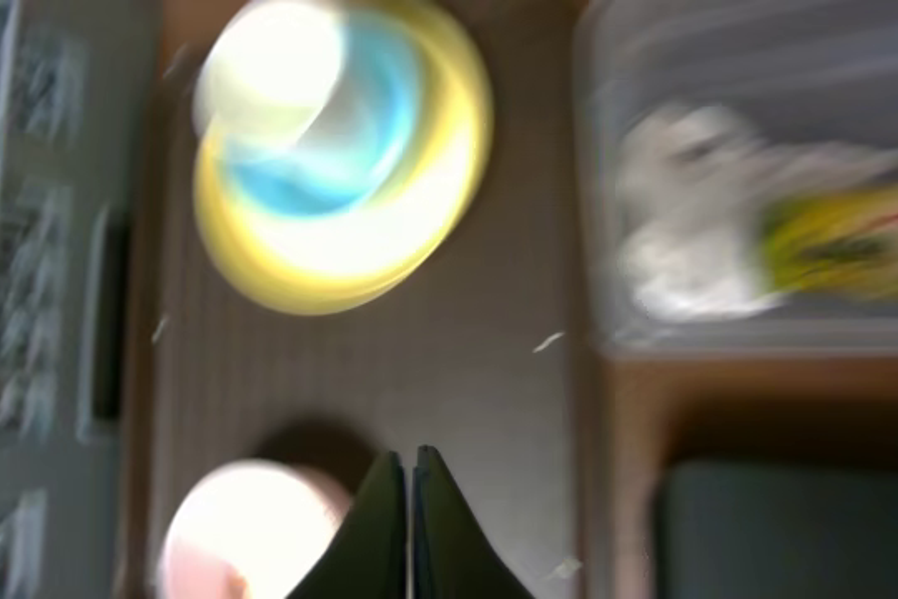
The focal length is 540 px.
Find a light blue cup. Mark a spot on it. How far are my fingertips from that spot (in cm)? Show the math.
Where the fingertips would meet: at (396, 495), depth ≈ 9.5 cm
Light blue cup: at (311, 182), depth ≈ 30.2 cm
Forward = object depth - fingertip depth = 30.2 - 9.5 = 20.7 cm
Right of the fingertips ≈ -4.8 cm
Down from the fingertips ≈ -9.9 cm
Total distance = sqrt(forward^2 + right^2 + down^2) = sqrt(20.7^2 + (-4.8)^2 + (-9.9)^2) = 23.4 cm
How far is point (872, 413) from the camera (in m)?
0.23
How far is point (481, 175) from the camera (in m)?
0.30
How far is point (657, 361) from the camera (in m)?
0.26
